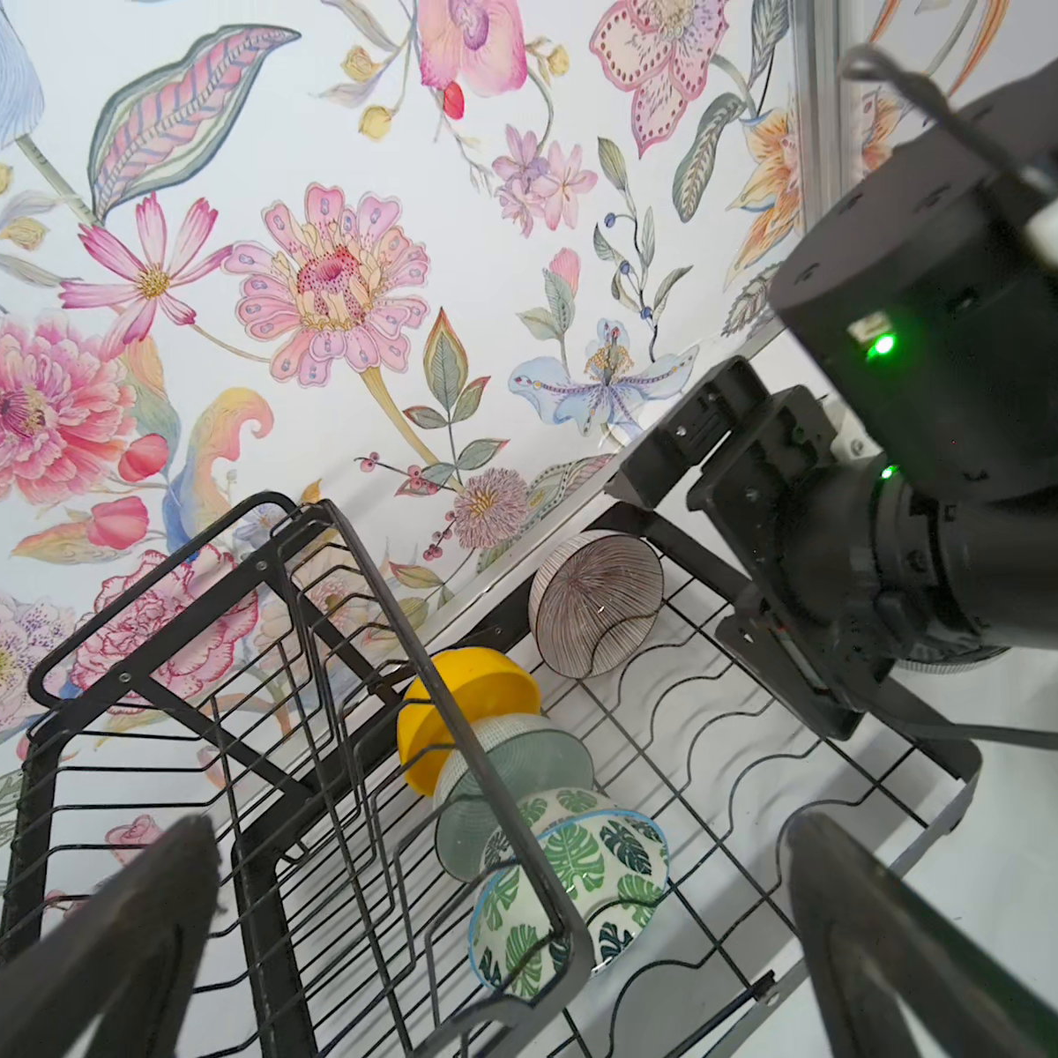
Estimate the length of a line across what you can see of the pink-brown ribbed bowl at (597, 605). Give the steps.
True size ≈ 11.5 cm
Edges: (553, 670), (632, 535)
Size in pixels = sqrt((632 - 553)^2 + (670 - 535)^2) = 156 px
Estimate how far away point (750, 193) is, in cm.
61.3
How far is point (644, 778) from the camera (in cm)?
40.4
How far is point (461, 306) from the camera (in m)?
0.518
